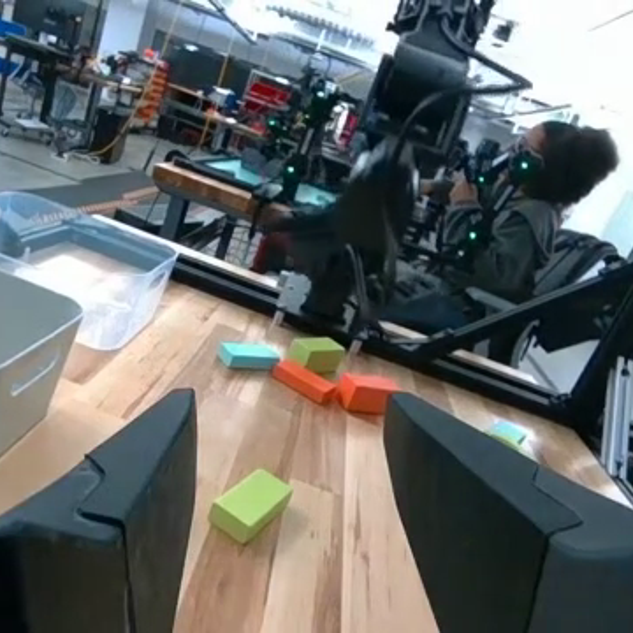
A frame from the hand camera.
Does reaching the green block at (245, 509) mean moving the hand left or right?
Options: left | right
left
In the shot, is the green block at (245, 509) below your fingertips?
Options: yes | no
yes
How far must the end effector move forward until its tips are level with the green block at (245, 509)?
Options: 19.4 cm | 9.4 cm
19.4 cm
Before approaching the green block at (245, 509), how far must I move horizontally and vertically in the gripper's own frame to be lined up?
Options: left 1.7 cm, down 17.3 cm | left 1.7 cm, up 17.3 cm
left 1.7 cm, down 17.3 cm
